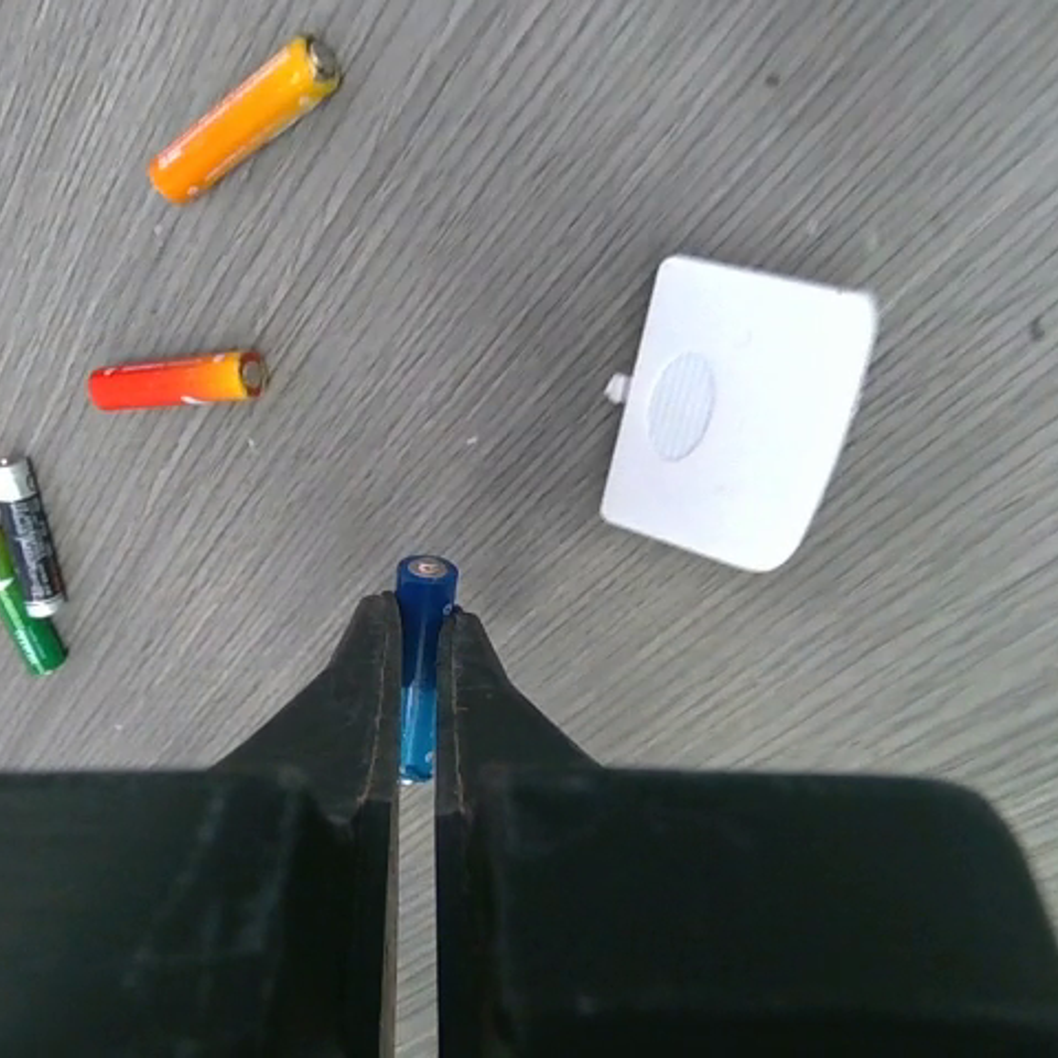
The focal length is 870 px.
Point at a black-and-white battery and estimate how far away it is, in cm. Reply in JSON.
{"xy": [12, 479], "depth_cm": 21.7}
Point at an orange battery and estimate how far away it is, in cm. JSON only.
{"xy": [296, 78], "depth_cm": 14.8}
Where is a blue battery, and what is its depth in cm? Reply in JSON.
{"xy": [424, 574], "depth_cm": 14.5}
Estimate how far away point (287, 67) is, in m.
0.148
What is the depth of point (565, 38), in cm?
13.8
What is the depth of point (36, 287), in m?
0.202
